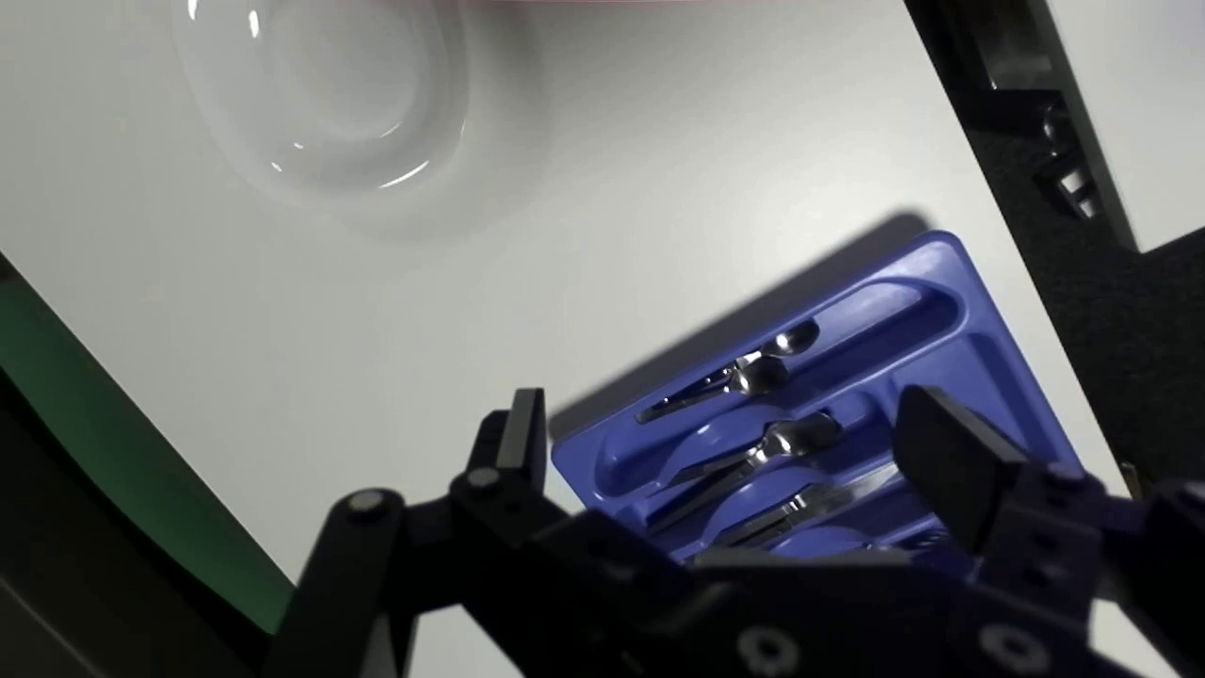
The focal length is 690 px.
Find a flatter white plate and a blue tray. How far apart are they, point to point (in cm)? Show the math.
Flatter white plate: at (324, 76), depth: about 50.6 cm
Blue tray: at (914, 330), depth: about 48.1 cm
Difference across the image: about 46.2 cm
Depth difference = 50.6 - 48.1 = 2.5 cm
Distance = sqrt(difference across the image^2 + depth difference^2) = sqrt(46.2^2 + 2.5^2) = 46.3 cm
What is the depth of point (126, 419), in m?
0.652
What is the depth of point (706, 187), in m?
0.492
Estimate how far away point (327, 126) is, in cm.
51.8
